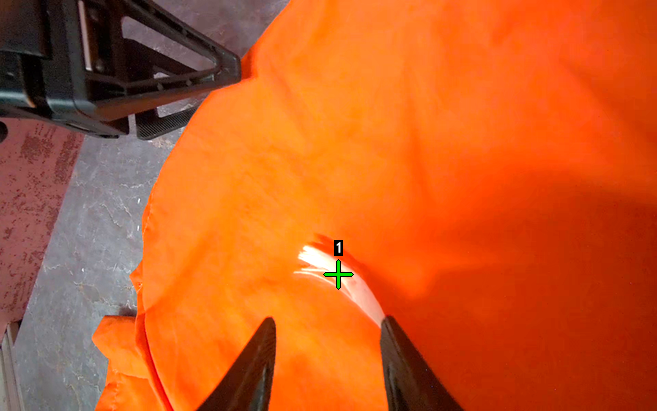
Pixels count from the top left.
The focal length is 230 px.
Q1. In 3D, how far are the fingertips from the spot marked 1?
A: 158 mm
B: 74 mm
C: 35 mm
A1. C

